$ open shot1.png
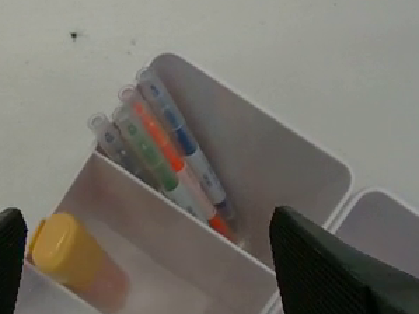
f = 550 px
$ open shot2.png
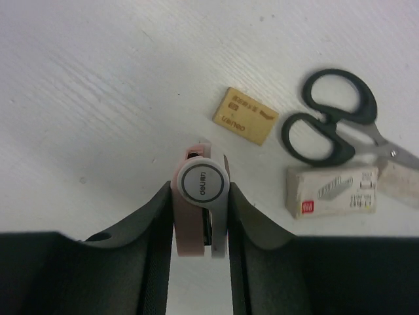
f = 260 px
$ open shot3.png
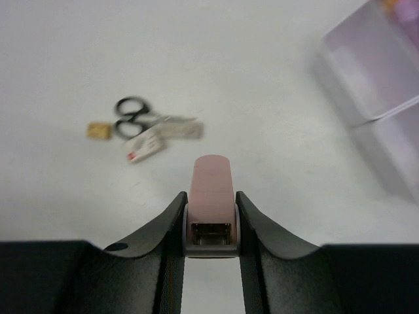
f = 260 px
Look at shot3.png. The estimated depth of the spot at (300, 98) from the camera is 0.314 metres.
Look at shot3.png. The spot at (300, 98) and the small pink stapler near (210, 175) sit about 0.216 metres from each other.
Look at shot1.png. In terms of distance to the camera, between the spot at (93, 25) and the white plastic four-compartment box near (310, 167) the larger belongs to the spot at (93, 25).
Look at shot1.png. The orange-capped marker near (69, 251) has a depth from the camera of 0.211 metres.
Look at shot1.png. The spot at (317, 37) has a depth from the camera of 0.405 metres.
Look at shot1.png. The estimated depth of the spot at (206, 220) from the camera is 0.286 metres.
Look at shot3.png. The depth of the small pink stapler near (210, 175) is 0.147 metres.
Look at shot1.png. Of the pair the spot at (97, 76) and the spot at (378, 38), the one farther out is the spot at (378, 38).
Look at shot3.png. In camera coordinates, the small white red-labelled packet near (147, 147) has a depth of 0.342 metres.
